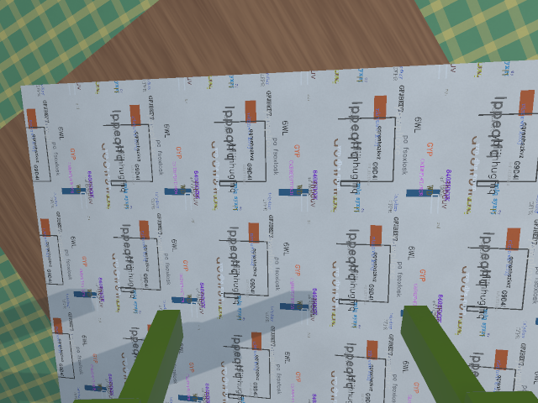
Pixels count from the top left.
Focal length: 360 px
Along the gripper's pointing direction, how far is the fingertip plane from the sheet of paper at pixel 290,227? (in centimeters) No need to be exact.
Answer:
5 centimeters
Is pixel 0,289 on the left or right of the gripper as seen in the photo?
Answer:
Left
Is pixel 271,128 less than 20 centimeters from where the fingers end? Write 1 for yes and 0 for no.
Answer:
1
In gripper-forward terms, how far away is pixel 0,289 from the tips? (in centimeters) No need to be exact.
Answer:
7 centimeters
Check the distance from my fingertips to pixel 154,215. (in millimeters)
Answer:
102 millimeters
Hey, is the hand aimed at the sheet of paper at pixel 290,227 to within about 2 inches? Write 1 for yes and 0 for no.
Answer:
1
